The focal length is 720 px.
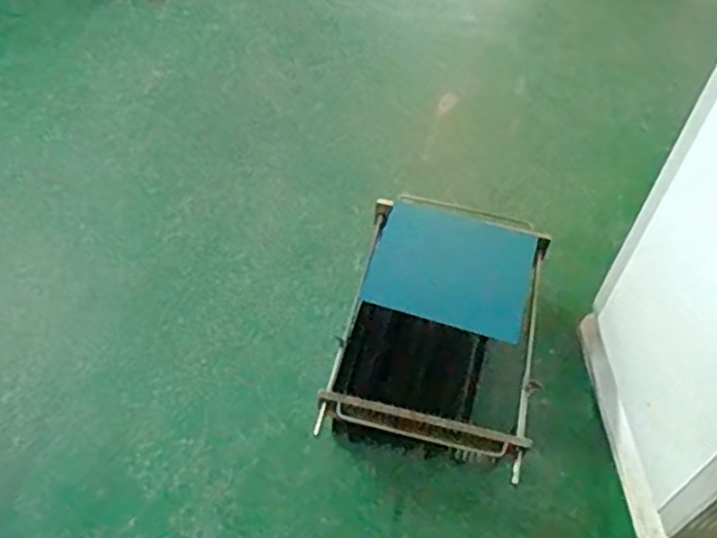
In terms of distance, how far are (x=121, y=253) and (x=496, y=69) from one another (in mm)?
1429

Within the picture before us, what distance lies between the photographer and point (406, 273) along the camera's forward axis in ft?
5.683

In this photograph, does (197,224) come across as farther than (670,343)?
Yes

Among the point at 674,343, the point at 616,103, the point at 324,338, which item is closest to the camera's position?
the point at 674,343

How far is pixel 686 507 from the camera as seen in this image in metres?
1.382

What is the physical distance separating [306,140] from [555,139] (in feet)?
2.607

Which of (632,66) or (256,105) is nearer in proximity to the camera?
(256,105)

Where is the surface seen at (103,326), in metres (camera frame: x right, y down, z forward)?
(-0.632, 0.142, 1.787)

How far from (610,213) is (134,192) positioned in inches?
53.53

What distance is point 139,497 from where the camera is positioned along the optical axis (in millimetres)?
1562

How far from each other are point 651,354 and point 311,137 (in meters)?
1.203

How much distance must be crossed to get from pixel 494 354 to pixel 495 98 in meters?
1.113

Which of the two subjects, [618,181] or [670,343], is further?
[618,181]

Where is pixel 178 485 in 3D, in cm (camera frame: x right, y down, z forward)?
(-39.6, 47.6, 158.7)

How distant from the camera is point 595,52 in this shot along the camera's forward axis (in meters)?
2.614

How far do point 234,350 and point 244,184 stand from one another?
20.61 inches

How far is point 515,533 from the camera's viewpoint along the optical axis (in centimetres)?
153.2

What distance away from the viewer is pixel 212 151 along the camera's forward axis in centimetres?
212.9

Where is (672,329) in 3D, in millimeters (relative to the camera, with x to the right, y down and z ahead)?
(652, 127, 1498)

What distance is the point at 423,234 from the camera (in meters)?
1.741

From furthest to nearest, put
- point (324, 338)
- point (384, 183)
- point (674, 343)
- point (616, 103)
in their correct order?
point (616, 103)
point (384, 183)
point (324, 338)
point (674, 343)

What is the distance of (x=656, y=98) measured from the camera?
2.409m

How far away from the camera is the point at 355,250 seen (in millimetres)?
1922
